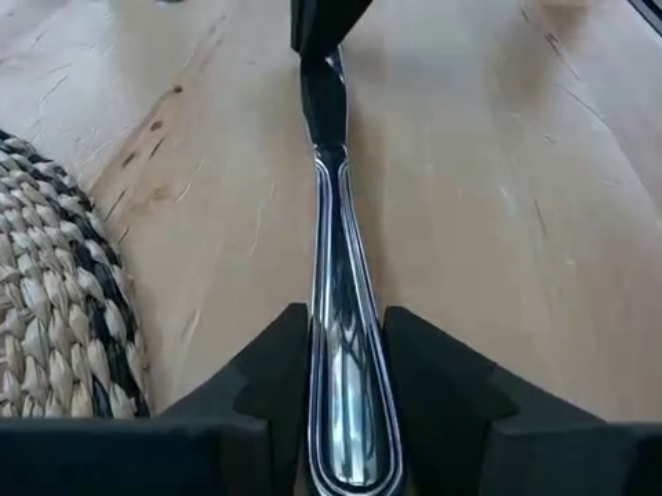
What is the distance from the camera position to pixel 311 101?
141 millimetres

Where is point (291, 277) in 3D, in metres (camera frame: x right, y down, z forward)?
(-0.010, 0.007, 0.112)

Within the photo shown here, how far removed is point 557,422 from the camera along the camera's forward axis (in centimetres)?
5.9

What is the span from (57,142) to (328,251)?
0.10 metres

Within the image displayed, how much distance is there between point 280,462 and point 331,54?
0.442 feet

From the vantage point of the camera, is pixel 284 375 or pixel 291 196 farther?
pixel 291 196

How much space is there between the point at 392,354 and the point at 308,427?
0.075ft

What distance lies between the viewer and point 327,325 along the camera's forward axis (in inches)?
3.79

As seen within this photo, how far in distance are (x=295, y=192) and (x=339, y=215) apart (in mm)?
23

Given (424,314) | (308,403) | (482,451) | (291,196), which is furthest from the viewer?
(291,196)

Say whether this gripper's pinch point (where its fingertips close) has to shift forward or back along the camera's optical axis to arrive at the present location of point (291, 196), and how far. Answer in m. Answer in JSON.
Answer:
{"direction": "forward", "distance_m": 0.022}

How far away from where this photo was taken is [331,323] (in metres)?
0.10

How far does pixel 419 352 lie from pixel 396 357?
0.034 ft

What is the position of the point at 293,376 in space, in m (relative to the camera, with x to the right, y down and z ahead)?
(-0.006, 0.021, 0.073)

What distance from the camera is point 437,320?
0.363ft

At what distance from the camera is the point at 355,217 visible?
0.382 ft

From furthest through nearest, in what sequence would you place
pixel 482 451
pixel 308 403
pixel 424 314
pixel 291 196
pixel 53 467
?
pixel 291 196 → pixel 424 314 → pixel 308 403 → pixel 482 451 → pixel 53 467

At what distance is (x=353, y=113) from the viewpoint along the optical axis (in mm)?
160

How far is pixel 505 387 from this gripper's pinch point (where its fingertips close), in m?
0.05

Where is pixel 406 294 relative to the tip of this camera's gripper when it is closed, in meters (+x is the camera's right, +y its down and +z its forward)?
(0.016, -0.008, 0.005)

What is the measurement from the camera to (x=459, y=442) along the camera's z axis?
66 mm

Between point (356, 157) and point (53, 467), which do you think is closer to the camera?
point (53, 467)

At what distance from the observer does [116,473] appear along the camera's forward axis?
0.04 metres

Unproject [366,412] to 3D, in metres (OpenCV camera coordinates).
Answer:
(0.007, 0.032, 0.086)

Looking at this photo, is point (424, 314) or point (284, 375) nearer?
point (284, 375)

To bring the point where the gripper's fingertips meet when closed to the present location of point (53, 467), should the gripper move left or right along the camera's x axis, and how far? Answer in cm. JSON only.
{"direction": "left", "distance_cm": 2.6}

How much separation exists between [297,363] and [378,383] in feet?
0.07
